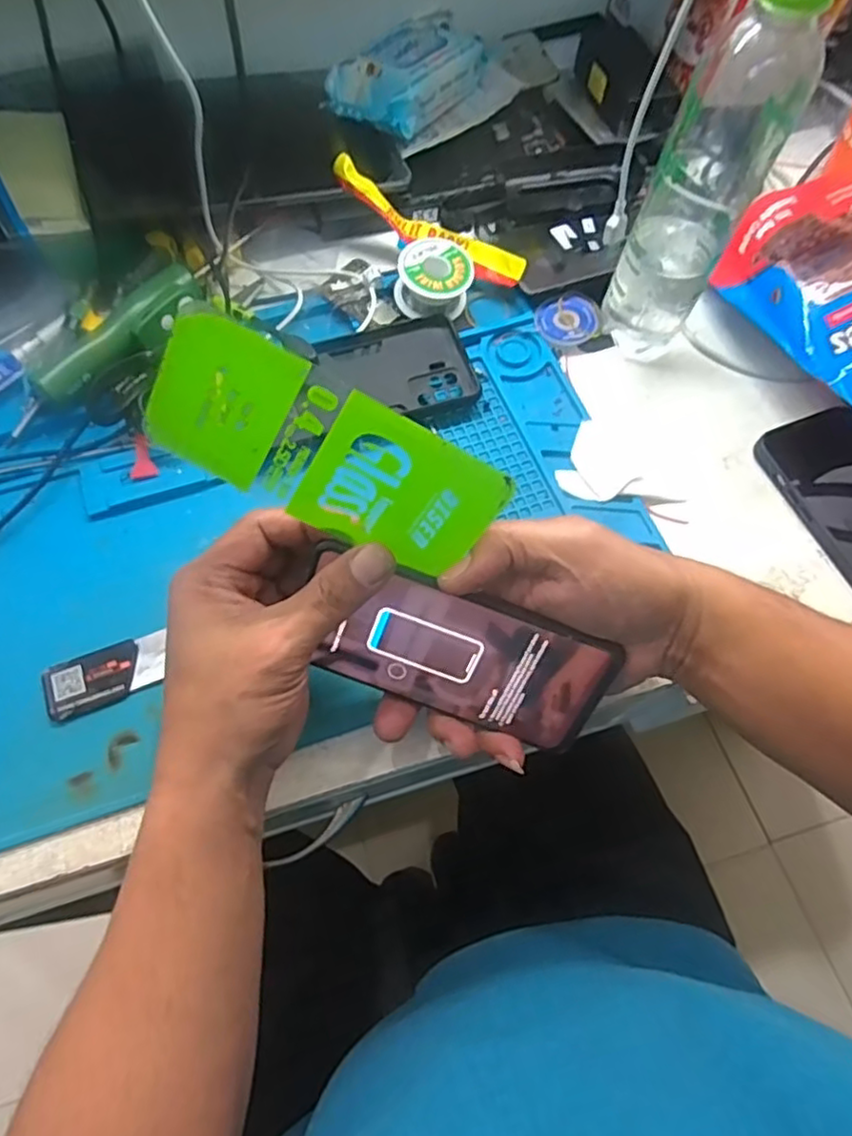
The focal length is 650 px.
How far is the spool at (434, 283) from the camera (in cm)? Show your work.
Edges: (397, 277), (475, 277)
True size across the line of sight ≈ 5.6 cm
Size in pixels = 475 − 397 = 78 px
Depth = focal length × true size / size in pixels = 650 × 5.6 / 78 = 46.7 cm
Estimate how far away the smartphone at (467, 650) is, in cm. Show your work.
Edges: (350, 615), (598, 704)
True size across the line of sight ≈ 13.2 cm
Size in pixels = √((598 − 350)² + (704 − 615)²) = 263 px
Depth = focal length × true size / size in pixels = 650 × 13.2 / 263 = 32.6 cm
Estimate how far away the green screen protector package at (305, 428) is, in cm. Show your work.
Edges: (158, 365), (482, 535)
True size across the line of sight ≈ 15.8 cm
Size in pixels = √((482 − 158)² + (535 − 365)²) = 366 px
Depth = focal length × true size / size in pixels = 650 × 15.8 / 366 = 28.1 cm
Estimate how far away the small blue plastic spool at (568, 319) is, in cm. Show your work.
Edges: (534, 322), (601, 322)
True size across the line of sight ≈ 4.9 cm
Size in pixels = 601 − 534 = 67 px
Depth = focal length × true size / size in pixels = 650 × 4.9 / 67 = 47.5 cm
